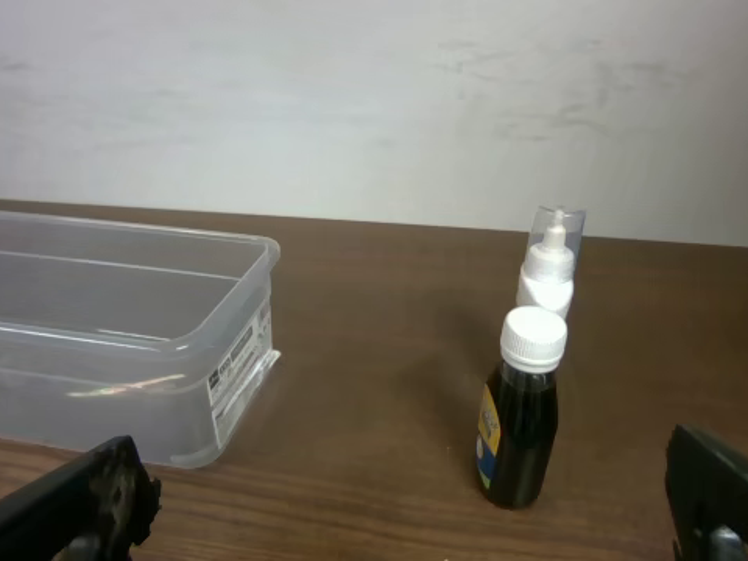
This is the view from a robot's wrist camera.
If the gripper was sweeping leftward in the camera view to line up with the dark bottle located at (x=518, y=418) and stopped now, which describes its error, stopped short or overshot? overshot
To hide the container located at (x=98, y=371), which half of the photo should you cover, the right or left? left
